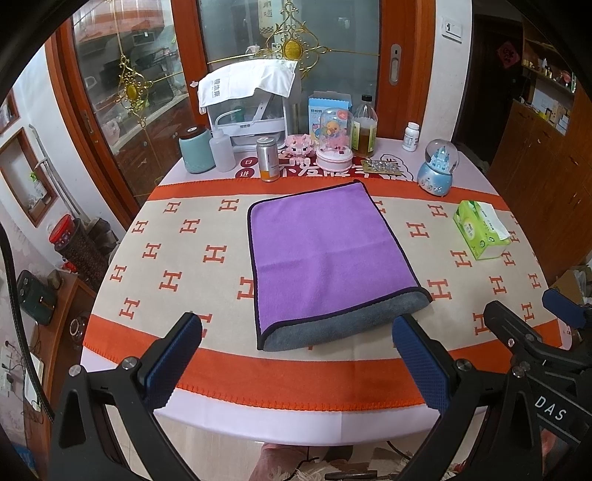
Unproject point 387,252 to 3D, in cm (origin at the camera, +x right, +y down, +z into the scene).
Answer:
(18.0, 0.4, 41.8)

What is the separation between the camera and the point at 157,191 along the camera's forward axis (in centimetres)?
61.3

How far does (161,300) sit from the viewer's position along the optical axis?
38.1cm

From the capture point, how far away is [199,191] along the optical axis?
58.3 centimetres

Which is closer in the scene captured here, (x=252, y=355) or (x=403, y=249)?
(x=252, y=355)

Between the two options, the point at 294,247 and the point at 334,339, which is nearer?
the point at 334,339

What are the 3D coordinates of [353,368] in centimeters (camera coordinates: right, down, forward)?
(8.7, 17.4, 29.8)

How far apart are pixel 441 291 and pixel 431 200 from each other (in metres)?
0.28

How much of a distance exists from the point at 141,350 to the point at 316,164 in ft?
2.08

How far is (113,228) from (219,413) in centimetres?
158.7

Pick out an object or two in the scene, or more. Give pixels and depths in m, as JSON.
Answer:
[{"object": "snow globe", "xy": [439, 167], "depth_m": 0.484}, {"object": "tabletop", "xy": [178, 252], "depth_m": 0.453}, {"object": "towel", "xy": [326, 255], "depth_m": 0.420}]

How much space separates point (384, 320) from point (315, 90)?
2.544 ft

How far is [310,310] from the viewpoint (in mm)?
356

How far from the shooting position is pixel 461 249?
0.41 metres

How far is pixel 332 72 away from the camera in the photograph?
24.08 inches

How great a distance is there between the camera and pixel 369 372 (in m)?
0.29

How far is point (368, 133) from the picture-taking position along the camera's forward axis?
0.58 meters

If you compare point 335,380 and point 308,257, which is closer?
point 335,380
